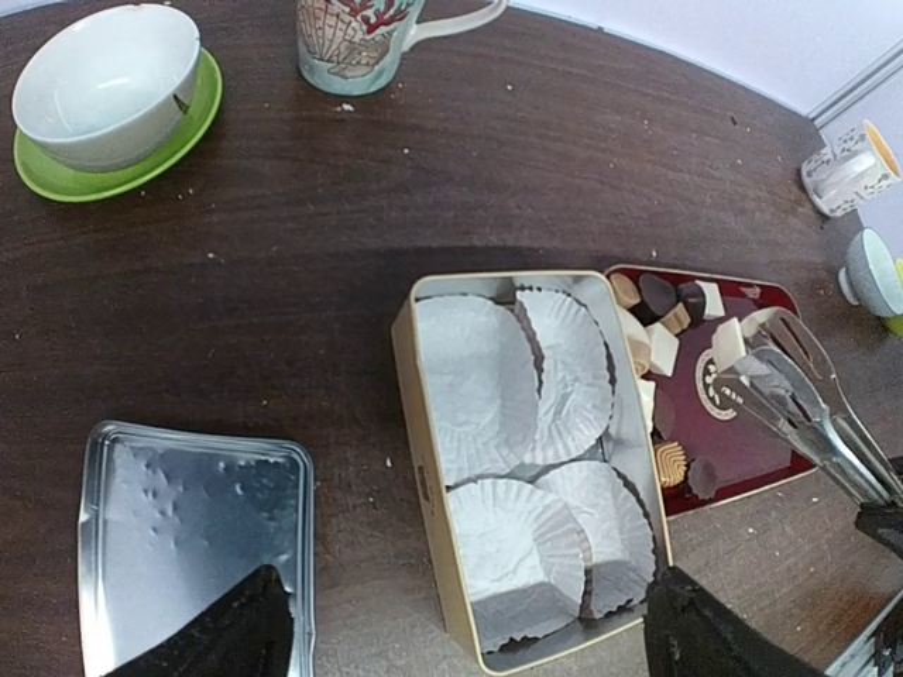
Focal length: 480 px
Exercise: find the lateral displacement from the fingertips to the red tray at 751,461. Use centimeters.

Right 22.1 centimeters

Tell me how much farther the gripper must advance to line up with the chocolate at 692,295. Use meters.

0.237 meters

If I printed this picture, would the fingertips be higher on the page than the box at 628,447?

No

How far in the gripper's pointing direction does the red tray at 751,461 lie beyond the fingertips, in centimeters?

19.5 centimeters

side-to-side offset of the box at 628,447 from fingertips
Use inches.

Right 3.6 inches

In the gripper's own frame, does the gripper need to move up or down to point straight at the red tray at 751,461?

Down

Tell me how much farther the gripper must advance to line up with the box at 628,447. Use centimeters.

14.8 centimeters

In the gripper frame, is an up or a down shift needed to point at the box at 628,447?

Down

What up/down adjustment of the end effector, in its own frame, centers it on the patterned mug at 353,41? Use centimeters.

Up 16.2 centimeters

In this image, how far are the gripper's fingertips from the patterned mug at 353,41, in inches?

11.8 inches

